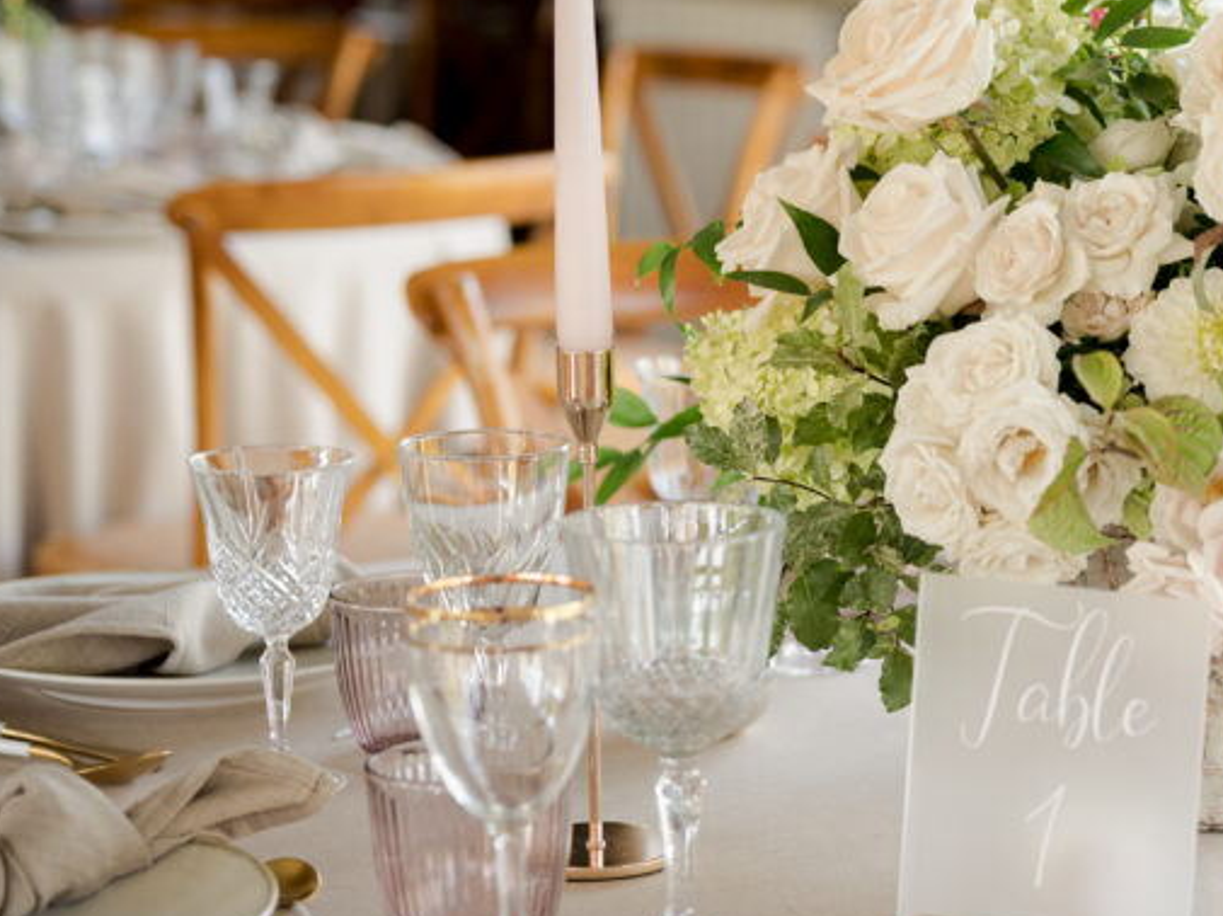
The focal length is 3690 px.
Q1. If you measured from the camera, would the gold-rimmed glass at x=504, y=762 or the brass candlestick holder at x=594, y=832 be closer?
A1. gold-rimmed glass

